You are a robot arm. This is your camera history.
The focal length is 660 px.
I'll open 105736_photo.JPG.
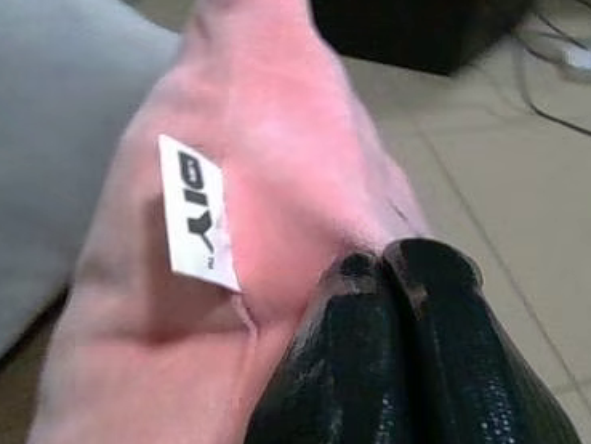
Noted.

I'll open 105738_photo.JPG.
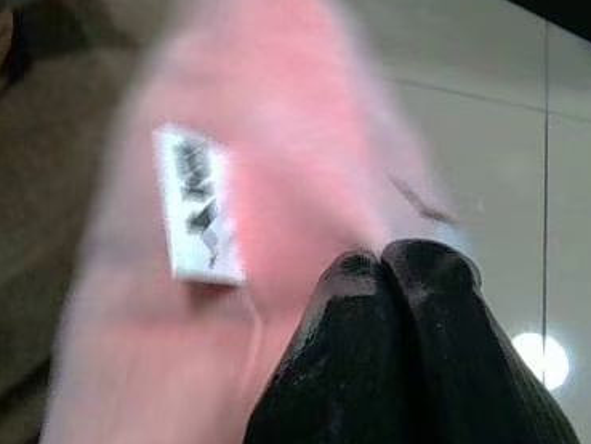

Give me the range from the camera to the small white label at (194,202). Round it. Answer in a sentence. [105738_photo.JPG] The distance between the lens and the small white label at (194,202) is 13 centimeters.
